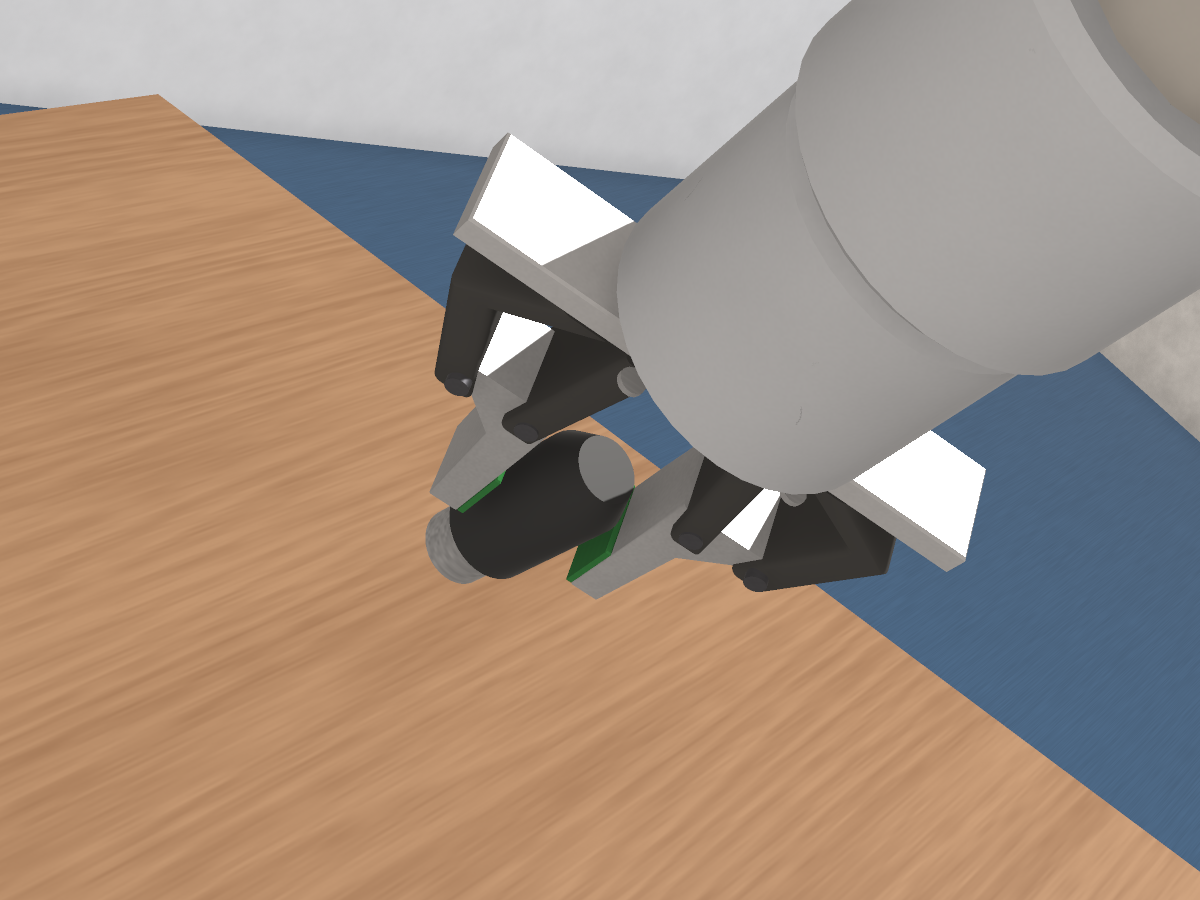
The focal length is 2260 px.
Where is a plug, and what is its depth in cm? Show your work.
Pixel: (535, 509)
Edges: (509, 468), (553, 556)
Apparent span = √((553 − 509)² + (556 − 468)²) = 98 px
True span ≈ 1.9 cm
Distance from the camera = focal length × true span ÷ apparent span = 2260 × 1.9 ÷ 98 = 43.8 cm
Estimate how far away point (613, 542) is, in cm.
42.8
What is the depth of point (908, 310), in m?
0.32
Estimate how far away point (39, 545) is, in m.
0.56
